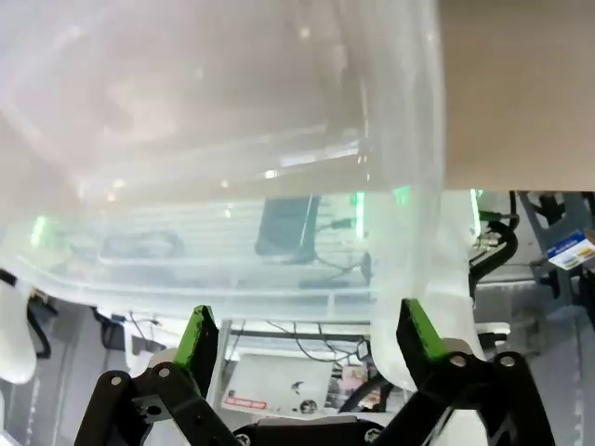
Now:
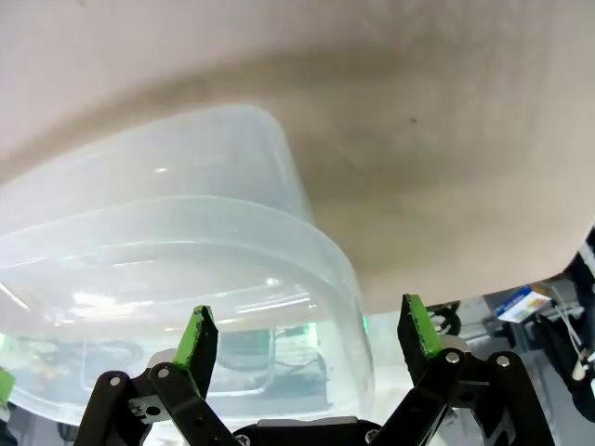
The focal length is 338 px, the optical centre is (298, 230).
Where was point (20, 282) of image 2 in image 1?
[39, 141]
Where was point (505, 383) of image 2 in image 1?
on the gripper
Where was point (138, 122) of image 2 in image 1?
out of view
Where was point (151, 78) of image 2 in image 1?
out of view
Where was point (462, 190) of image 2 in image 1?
[542, 26]
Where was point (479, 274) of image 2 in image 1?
[555, 155]
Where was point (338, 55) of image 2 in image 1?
out of view
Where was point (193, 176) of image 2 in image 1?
out of view
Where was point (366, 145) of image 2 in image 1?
out of view
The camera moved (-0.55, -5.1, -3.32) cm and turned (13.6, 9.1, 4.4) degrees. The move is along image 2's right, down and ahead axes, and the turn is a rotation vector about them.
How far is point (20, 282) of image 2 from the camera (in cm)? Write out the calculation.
Match in image 1: (39, 141)
Lens distortion: too large to triangulate
Depth ≈ 20.9 cm
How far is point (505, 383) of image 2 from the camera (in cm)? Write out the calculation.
Match in image 1: it moves with the camera, so can't triangulate
Depth ≈ 7.8 cm
